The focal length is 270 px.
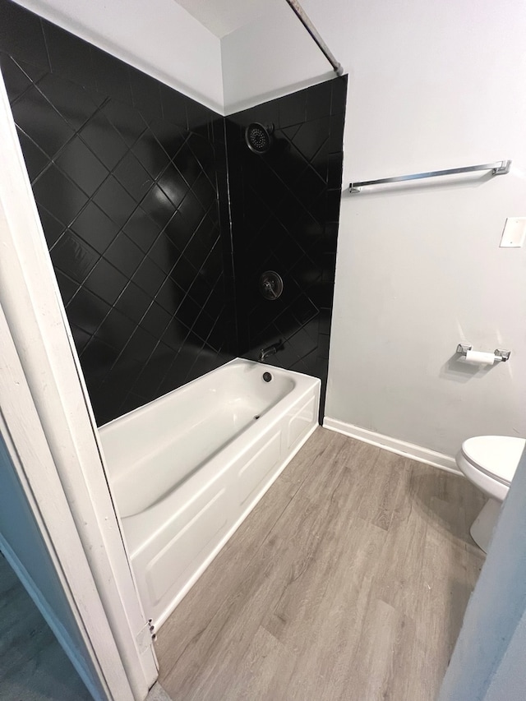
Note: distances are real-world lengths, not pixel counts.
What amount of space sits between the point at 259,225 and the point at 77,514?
1.84m

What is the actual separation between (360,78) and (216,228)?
1134 millimetres

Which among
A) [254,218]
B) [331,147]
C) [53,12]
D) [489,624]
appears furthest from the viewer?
[254,218]

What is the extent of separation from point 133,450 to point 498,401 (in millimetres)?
2072

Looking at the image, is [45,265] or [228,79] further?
[228,79]

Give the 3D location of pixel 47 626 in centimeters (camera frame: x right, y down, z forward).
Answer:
(-84, 107, 104)

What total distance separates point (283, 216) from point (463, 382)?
1478 millimetres

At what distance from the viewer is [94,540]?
1.95 ft

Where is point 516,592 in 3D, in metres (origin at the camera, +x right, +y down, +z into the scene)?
(0.32, 0.30, 0.34)

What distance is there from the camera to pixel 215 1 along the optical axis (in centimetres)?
139

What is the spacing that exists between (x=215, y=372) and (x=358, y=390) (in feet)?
3.59

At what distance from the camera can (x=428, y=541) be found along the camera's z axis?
1278mm

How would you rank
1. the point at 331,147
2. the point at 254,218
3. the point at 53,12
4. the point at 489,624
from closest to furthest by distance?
the point at 489,624
the point at 53,12
the point at 331,147
the point at 254,218

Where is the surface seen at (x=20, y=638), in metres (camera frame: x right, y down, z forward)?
(-0.91, 1.08, 1.01)

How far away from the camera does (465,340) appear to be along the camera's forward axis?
4.71 ft

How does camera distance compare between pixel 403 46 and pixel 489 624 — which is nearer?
pixel 489 624

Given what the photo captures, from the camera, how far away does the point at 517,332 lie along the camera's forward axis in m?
1.31

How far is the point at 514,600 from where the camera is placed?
0.34 m

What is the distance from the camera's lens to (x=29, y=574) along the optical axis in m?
1.03

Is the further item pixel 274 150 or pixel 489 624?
pixel 274 150

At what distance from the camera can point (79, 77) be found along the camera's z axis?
1.18 meters

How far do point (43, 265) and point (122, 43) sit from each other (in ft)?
5.28

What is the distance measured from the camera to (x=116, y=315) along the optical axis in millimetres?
1499
